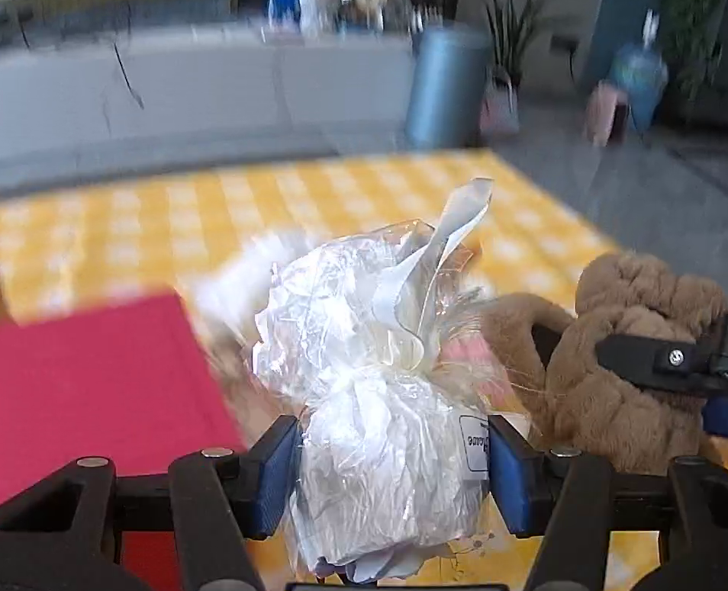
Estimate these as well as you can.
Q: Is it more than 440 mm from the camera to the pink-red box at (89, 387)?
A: No
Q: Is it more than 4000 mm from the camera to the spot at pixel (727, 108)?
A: No
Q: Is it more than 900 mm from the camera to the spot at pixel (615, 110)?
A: Yes
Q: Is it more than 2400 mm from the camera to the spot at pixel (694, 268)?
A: No
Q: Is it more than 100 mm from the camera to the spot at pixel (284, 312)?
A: Yes
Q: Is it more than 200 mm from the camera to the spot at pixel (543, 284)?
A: Yes
